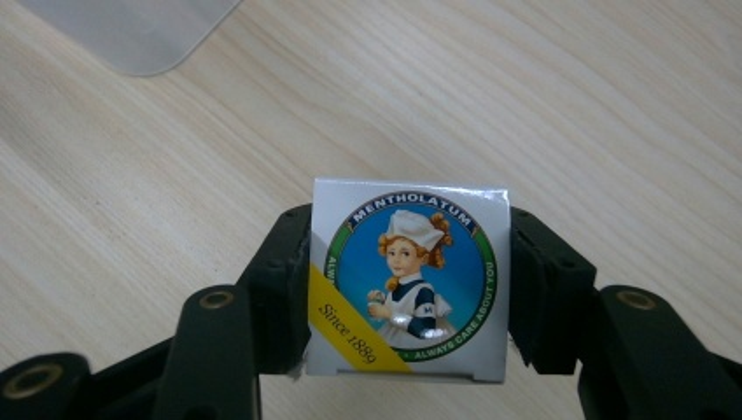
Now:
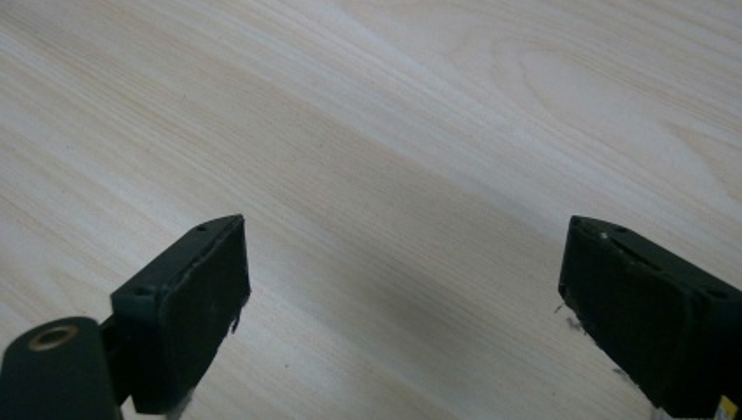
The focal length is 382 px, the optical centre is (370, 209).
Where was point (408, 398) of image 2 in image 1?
out of view
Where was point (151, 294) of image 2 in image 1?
on the gripper
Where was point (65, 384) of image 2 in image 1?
on the gripper
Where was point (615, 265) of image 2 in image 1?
on the gripper
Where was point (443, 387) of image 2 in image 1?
out of view
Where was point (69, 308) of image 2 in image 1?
out of view
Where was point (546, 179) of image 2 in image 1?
out of view
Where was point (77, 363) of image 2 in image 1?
on the gripper
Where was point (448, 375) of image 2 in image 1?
out of view
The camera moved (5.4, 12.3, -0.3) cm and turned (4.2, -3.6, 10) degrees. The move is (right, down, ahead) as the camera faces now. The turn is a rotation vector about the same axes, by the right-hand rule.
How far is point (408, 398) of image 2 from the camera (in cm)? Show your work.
In image 1: out of view, so can't triangulate
Depth by eye ≈ 14.8 cm
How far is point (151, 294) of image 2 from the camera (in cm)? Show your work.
In image 1: it moves with the camera, so can't triangulate
Depth by eye ≈ 6.2 cm
